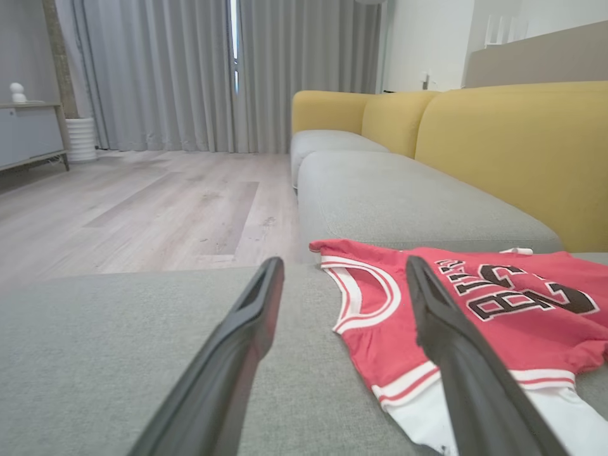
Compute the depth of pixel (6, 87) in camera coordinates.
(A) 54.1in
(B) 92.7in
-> (B) 92.7in
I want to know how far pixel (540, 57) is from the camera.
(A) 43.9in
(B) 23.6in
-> (A) 43.9in
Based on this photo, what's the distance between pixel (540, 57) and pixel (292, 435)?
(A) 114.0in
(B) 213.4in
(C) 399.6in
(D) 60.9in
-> (D) 60.9in
